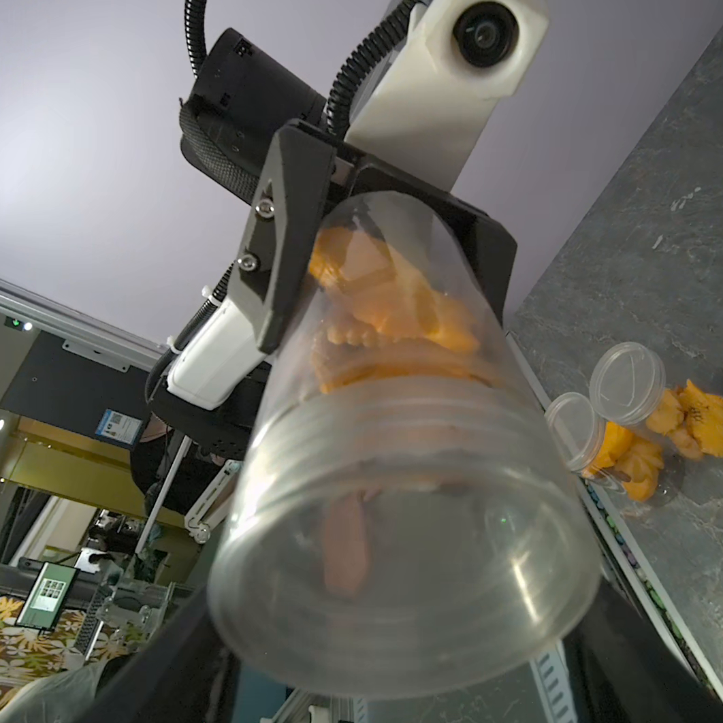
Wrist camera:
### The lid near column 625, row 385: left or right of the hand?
right

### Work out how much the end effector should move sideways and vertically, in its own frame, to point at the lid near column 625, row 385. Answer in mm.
181 millimetres right / 118 millimetres down

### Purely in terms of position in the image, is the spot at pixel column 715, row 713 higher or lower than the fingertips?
lower

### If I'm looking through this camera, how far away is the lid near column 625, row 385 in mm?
373 millimetres

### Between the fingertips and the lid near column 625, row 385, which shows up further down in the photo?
the fingertips

